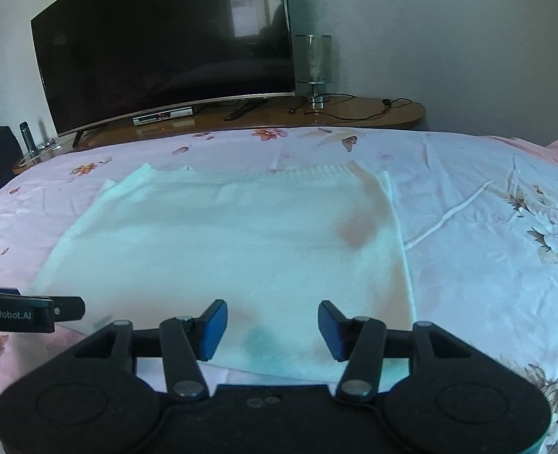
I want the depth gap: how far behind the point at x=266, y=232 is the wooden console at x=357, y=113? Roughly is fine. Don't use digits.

sixty centimetres

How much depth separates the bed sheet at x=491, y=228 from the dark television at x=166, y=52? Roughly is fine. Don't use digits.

fifty-eight centimetres

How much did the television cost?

The photo can't show what the television cost.

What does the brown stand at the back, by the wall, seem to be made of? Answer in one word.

Wood

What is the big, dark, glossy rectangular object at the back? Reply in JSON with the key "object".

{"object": "television"}

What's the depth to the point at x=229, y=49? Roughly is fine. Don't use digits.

eighty-three centimetres

